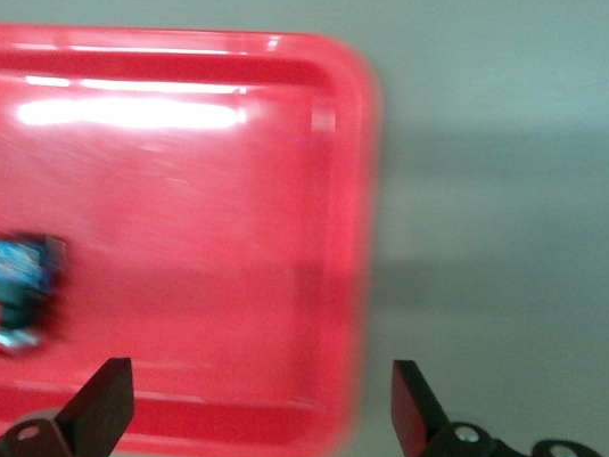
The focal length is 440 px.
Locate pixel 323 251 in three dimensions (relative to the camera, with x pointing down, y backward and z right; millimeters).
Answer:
(14, -280, 12)

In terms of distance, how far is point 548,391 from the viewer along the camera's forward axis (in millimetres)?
308

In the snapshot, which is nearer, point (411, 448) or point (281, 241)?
point (411, 448)

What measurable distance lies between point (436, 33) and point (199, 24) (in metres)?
0.140

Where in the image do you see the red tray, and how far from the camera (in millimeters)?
(149, 111), 268 millimeters

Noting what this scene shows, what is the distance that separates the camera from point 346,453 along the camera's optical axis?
1.056ft

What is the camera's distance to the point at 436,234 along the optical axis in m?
0.284

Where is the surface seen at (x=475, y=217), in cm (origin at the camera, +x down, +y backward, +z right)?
(-0.7, -28.1, 10.8)

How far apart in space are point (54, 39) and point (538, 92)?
0.916 feet

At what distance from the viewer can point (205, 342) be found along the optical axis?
303 mm

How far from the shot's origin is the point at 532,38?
0.844ft

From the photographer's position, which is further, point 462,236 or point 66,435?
point 462,236

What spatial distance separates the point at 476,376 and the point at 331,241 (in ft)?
0.475

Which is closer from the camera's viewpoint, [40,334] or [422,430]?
[422,430]

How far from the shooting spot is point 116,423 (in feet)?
0.448

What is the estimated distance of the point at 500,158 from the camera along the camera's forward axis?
0.896 feet

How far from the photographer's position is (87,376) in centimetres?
31.1

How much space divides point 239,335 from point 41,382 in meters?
0.151
